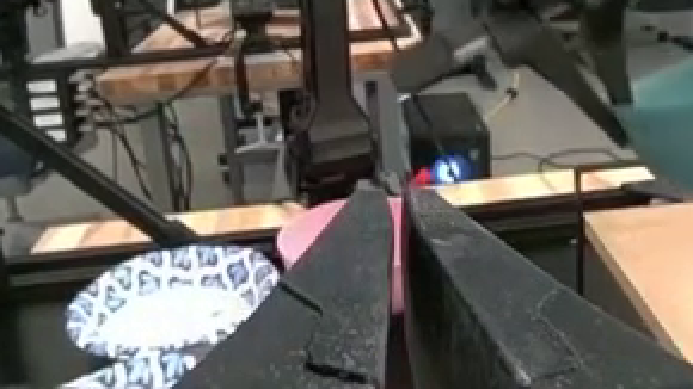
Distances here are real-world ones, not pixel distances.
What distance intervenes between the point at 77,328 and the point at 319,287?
0.643 m

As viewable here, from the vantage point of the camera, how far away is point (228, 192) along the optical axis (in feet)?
10.100

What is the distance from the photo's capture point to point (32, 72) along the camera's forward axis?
196.1 cm

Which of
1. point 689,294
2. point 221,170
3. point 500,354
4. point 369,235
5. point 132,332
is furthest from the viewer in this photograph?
point 221,170

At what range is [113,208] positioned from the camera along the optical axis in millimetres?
781

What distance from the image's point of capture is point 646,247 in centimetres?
46.4

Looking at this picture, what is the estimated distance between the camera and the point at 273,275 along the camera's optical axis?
0.730 meters

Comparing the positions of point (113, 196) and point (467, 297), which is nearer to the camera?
point (467, 297)

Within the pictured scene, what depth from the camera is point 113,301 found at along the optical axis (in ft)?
2.381

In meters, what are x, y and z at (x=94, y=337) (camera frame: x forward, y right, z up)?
(0.663, -0.211, -0.118)

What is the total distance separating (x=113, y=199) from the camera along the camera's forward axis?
0.778 metres

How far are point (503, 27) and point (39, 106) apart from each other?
71.87 inches

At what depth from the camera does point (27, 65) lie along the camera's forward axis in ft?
6.477

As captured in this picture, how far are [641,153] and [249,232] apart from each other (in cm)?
55.1

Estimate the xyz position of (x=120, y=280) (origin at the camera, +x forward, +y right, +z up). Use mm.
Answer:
(748, -215, -80)

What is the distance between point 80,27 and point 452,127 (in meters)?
1.276

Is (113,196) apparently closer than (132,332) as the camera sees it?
No

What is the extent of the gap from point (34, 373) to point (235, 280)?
190 millimetres

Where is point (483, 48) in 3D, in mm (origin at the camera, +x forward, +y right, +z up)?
(387, 69, 74)

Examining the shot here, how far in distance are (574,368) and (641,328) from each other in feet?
1.249

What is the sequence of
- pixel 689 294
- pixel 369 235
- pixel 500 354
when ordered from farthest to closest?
pixel 689 294
pixel 369 235
pixel 500 354

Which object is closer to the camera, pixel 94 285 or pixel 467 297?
pixel 467 297

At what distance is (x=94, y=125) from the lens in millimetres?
1948
